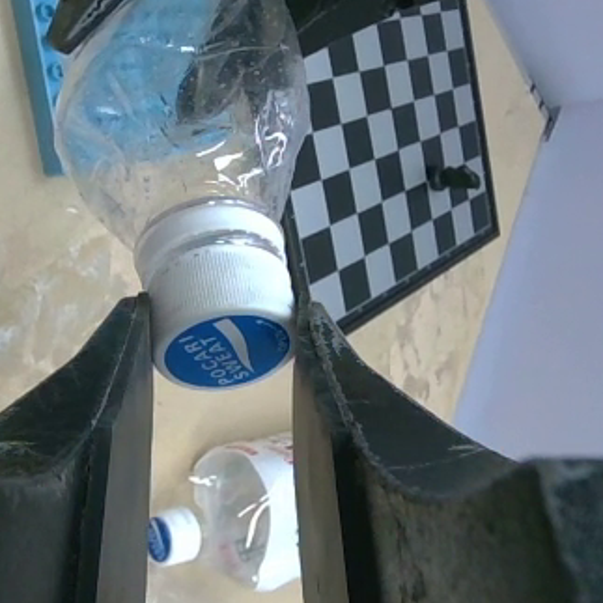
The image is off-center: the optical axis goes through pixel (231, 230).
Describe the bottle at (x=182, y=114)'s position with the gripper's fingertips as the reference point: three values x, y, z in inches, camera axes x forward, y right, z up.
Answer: (0.5, -0.4, 1.7)
